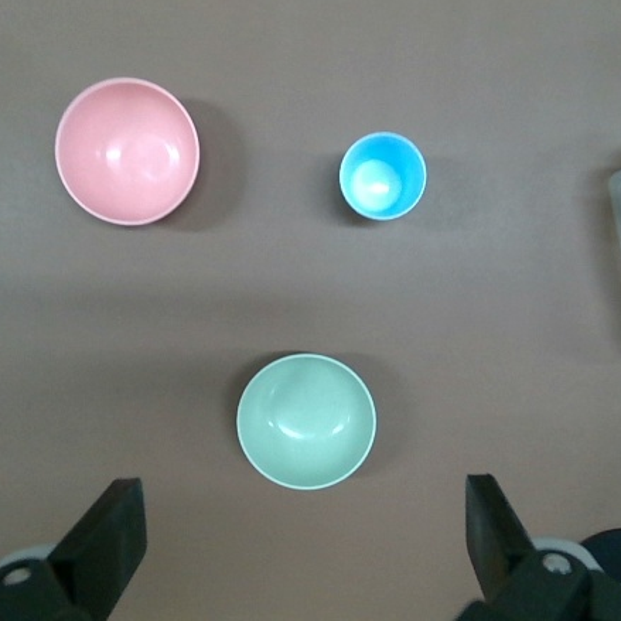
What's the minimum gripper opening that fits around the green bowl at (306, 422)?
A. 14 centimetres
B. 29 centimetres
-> A
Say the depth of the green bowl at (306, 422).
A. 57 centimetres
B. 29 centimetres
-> A
